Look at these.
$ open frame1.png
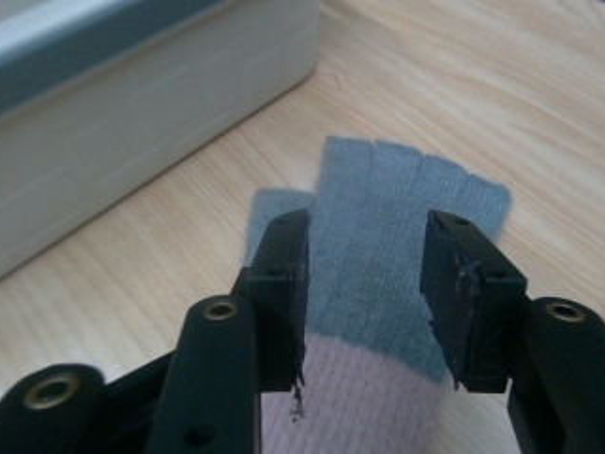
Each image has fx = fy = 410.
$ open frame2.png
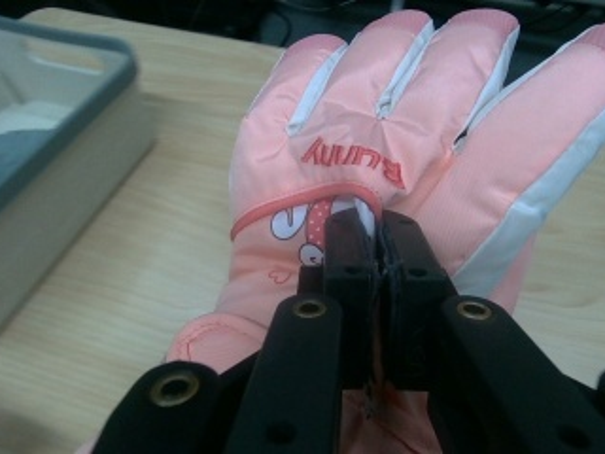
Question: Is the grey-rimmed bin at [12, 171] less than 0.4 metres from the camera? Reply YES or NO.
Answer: YES

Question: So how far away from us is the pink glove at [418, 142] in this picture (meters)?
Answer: 0.127 metres

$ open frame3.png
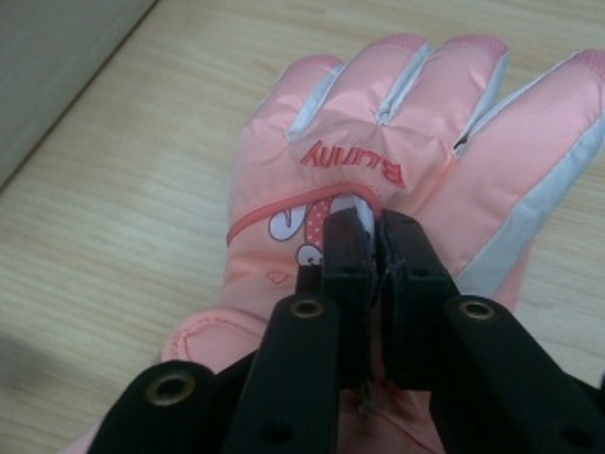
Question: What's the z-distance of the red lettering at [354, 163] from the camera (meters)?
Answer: 0.125 metres

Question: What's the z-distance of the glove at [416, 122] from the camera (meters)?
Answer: 0.130 metres

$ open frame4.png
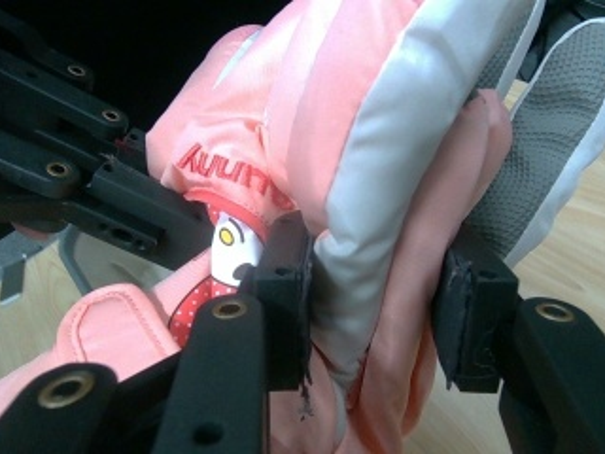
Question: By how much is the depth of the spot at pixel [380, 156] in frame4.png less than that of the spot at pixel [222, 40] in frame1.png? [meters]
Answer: 0.106 metres

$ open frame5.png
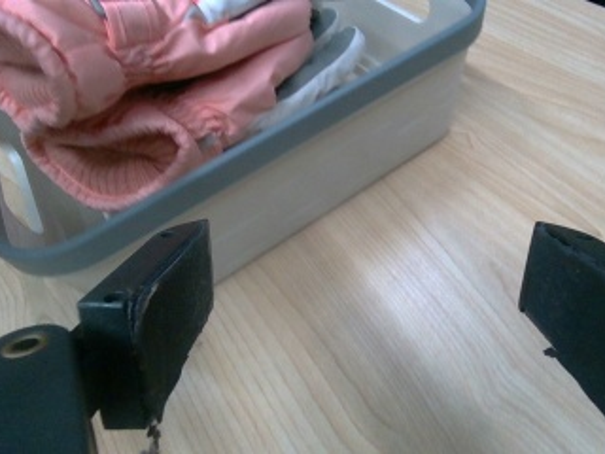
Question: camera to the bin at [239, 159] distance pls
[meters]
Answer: 0.175 metres

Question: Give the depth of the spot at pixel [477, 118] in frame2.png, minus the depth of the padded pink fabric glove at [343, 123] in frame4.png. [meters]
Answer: 0.057 metres

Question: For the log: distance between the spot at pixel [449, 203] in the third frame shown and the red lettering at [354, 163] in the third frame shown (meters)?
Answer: 0.030 metres

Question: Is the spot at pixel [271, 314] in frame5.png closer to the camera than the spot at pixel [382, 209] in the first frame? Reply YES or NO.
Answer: NO

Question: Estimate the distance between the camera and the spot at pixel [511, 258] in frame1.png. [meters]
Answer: 0.181 metres

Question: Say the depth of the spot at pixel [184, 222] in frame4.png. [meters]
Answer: 0.117 metres

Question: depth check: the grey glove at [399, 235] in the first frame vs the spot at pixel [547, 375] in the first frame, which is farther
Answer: the grey glove at [399, 235] in the first frame

